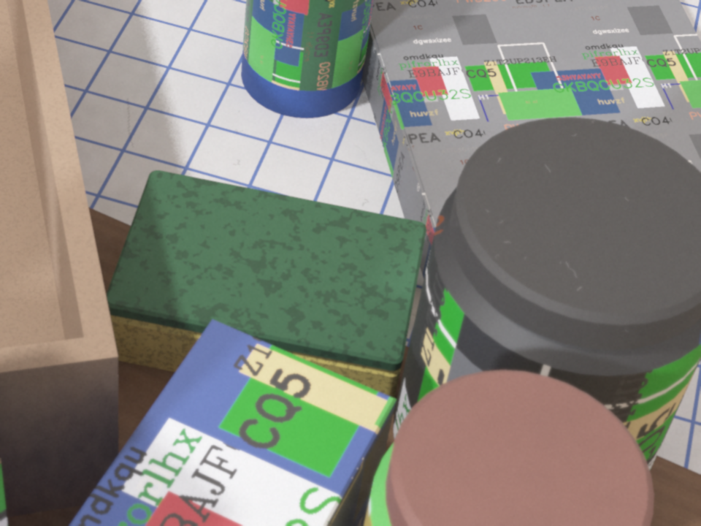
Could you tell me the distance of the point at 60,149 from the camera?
487mm

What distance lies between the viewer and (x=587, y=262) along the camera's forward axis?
1.384 feet

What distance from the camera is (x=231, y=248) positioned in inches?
20.72

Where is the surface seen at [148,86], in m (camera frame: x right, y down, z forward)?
(-0.081, -0.071, 0.620)

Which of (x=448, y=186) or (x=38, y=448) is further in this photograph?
(x=448, y=186)

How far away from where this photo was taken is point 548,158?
17.61 inches

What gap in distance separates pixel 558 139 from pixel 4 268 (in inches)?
8.23

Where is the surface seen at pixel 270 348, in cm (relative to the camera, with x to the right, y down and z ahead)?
(-2.3, 2.5, 44.9)

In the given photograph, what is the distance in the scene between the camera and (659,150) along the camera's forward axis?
1.491ft

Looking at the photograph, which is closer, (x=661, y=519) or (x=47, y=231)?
(x=661, y=519)

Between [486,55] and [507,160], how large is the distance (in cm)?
17.6

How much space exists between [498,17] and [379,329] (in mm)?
178

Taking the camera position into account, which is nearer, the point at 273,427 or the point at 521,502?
the point at 521,502

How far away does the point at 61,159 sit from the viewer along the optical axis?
48.4 cm

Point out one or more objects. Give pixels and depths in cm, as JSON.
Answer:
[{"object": "sponge", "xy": [265, 277], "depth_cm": 51.9}]

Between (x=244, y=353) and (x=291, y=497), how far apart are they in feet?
0.164

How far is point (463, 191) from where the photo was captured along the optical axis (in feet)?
1.426

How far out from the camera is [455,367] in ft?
1.469
